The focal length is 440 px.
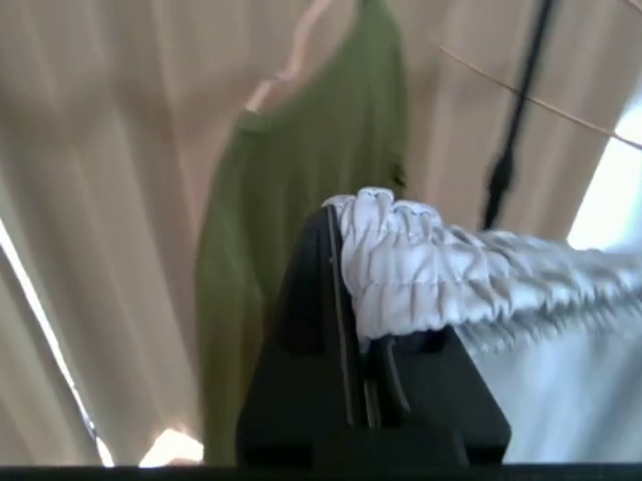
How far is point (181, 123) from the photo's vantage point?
0.651m

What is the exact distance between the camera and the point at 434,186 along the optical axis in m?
0.918

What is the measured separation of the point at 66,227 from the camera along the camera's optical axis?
644mm

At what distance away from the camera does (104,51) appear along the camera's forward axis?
1.723 feet

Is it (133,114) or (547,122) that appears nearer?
(133,114)

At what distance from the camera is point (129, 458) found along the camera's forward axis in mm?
976

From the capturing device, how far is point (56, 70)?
0.535m

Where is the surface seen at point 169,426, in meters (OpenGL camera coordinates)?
(-0.358, -0.439, -1.010)

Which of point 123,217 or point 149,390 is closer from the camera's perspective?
point 123,217

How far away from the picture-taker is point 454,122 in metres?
0.839

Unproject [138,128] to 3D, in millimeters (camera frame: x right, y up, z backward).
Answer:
(-253, 155, -596)

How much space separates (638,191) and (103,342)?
1291 mm

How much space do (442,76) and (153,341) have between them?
72.5 cm

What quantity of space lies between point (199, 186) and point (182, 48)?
21.3 centimetres

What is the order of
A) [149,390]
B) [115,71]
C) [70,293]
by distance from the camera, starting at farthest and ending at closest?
[149,390] → [70,293] → [115,71]

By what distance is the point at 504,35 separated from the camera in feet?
2.614

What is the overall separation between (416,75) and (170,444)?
96.6cm

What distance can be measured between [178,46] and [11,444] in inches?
32.06

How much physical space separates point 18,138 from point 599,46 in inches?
41.80

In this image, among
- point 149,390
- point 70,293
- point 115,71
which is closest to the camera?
point 115,71

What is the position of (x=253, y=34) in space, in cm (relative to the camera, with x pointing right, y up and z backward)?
(-9.5, 28.7, -60.2)

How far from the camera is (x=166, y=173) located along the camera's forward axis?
662 mm
